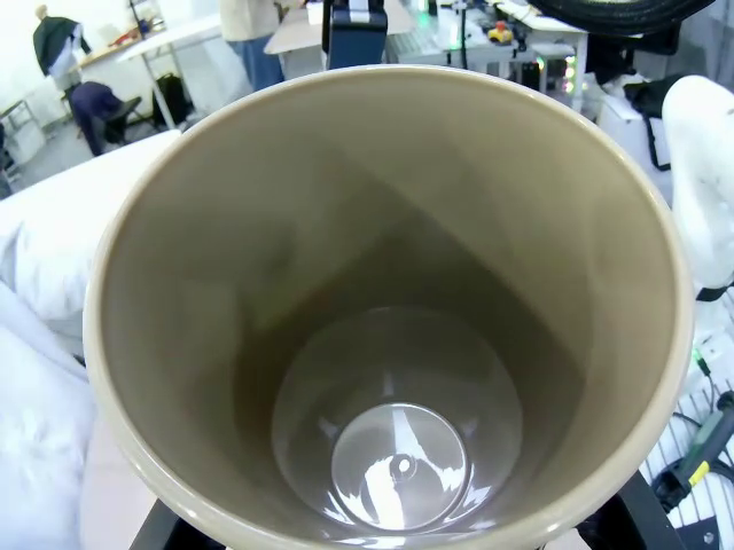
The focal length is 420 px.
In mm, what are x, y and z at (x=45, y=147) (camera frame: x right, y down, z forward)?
(-4174, -1740, 4074)

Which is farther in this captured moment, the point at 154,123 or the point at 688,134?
the point at 154,123

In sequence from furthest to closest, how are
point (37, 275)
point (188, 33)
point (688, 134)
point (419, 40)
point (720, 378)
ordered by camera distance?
1. point (188, 33)
2. point (419, 40)
3. point (37, 275)
4. point (720, 378)
5. point (688, 134)

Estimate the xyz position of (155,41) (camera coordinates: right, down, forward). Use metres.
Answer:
(-1.508, -1.709, 2.367)

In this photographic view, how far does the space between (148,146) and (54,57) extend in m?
4.046

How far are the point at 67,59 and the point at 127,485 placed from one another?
4989 mm

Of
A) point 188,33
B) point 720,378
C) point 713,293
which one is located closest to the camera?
point 713,293

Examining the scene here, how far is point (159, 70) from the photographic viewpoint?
3035 mm

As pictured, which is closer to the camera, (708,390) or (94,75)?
(708,390)

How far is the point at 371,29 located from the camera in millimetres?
174

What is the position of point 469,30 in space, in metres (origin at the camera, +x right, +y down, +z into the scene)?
(0.464, -1.129, 1.607)

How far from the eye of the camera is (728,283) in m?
0.384

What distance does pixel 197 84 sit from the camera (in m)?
3.222

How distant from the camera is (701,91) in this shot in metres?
0.344

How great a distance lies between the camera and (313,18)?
1.687 meters

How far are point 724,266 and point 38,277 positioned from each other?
118.4cm

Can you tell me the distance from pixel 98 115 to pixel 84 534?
3364 millimetres

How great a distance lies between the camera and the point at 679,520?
0.365m

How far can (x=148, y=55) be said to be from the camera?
8.654 feet

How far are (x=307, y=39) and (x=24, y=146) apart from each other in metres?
4.750

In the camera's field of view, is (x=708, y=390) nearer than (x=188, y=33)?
Yes

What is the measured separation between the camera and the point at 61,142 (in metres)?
3.949

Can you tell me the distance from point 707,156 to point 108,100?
12.512ft
